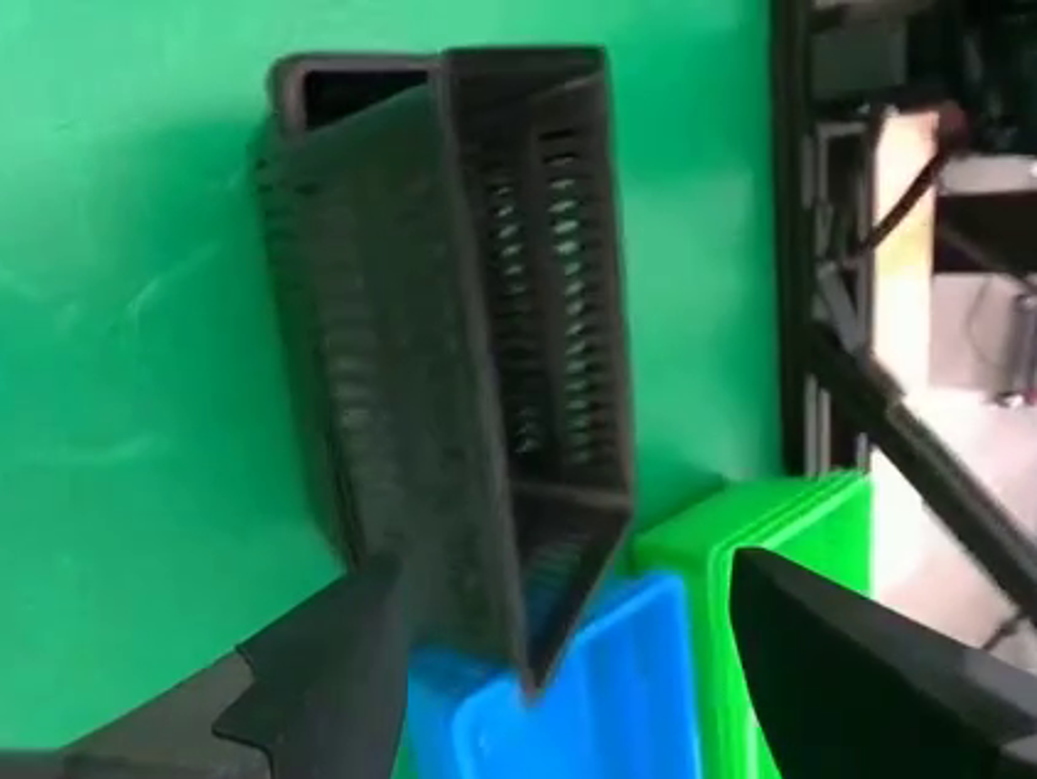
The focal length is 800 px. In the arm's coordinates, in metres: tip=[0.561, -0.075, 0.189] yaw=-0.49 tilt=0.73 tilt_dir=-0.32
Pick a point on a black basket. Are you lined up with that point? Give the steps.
Black basket: at (441, 217)
Spot straight below the gripper: (144, 411)
Gap right in the picture ≈ 0.034 m
Gap up in the picture ≈ 0.052 m
Picture right, in the arm's axes = (cos(yaw), sin(yaw)) = (cos(-0.49), sin(-0.49)) = (0.882, -0.471)
Picture up, in the arm's axes = (-sin(yaw), cos(yaw)) = (0.471, 0.882)
Move = gap right × picture right + gap up × picture up = 0.034 × (0.882, -0.471) + 0.052 × (0.471, 0.882) = (0.054, 0.030) m
New position = tip + move = (0.561, -0.075) + (0.054, 0.030) = (0.615, -0.045) m
Distance to move = √(0.054² + 0.030²) = 0.062 m
Lined up (within 0.02 m)? 0.062 ≥ 0.02, so no
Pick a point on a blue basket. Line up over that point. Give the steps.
Blue basket: at (561, 777)
Spot straight below the gripper: (144, 411)
Gap right in the picture ≈ 0.164 m
Gap up in the picture ≈ -0.196 m
Picture right, in the arm's axes = (cos(yaw), sin(yaw)) = (cos(-0.49), sin(-0.49)) = (0.882, -0.471)
Picture up, in the arm's axes = (-sin(yaw), cos(yaw)) = (0.471, 0.882)
Move = gap right × picture right + gap up × picture up = 0.164 × (0.882, -0.471) + (-0.196) × (0.471, 0.882) = (0.052, -0.250) m
New position = tip + move = (0.561, -0.075) + (0.052, -0.250) = (0.613, -0.325) m
Distance to move = √(0.052² + (-0.250)²) = 0.255 m
Lined up before the move (within 0.02 m)? 0.255 ≥ 0.02, so no
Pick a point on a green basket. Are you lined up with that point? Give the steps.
Green basket: at (799, 517)
Spot straight below the gripper: (144, 411)
Gap right in the picture ≈ 0.252 m
Gap up in the picture ≈ -0.071 m
Picture right, in the arm's axes = (cos(yaw), sin(yaw)) = (cos(-0.49), sin(-0.49)) = (0.882, -0.471)
Picture up, in the arm's axes = (-sin(yaw), cos(yaw)) = (0.471, 0.882)
Move = gap right × picture right + gap up × picture up = 0.252 × (0.882, -0.471) + (-0.071) × (0.471, 0.882) = (0.189, -0.181) m
New position = tip + move = (0.561, -0.075) + (0.189, -0.181) = (0.750, -0.256) m
Distance to move = √(0.189² + (-0.181)²) = 0.262 m
Lined up (within 0.02 m)? 0.262 ≥ 0.02, so no
